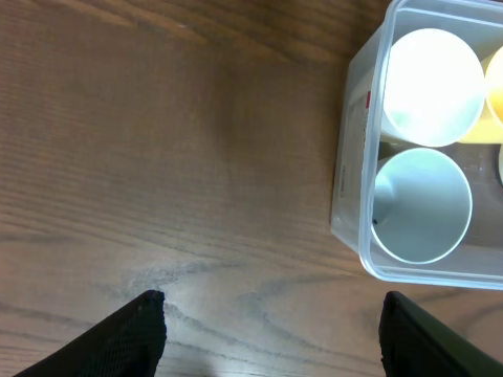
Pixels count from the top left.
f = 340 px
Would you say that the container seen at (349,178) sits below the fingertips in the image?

No

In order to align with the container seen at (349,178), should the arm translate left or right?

Right

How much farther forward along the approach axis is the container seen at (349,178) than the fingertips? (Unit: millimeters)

158 mm

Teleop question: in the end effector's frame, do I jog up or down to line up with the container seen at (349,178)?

Down

